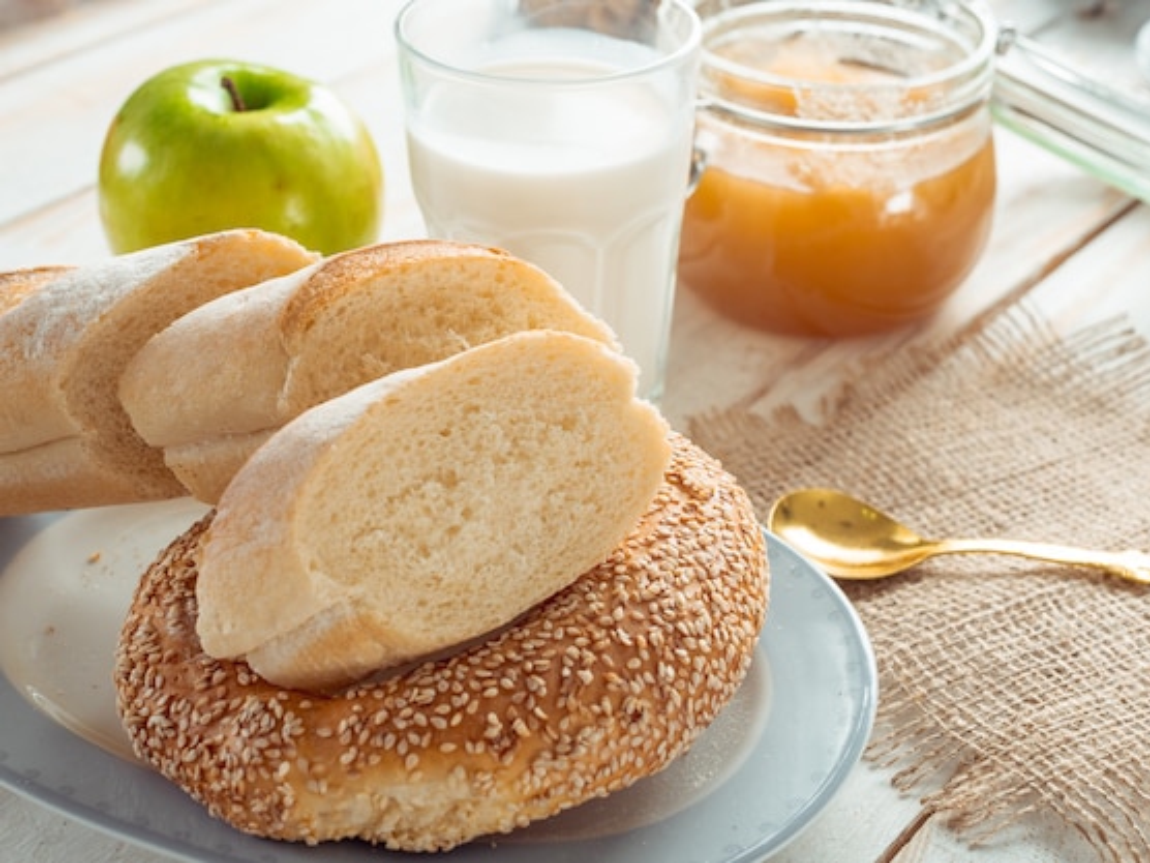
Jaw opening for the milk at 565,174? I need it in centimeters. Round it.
~8 centimeters

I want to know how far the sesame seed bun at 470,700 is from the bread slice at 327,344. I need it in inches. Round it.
~3 inches

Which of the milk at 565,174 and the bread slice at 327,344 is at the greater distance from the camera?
The milk

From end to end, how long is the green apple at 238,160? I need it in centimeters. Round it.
~8 centimeters

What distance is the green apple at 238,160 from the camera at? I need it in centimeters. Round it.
~67 centimeters

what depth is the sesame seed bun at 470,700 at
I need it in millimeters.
~482 millimeters

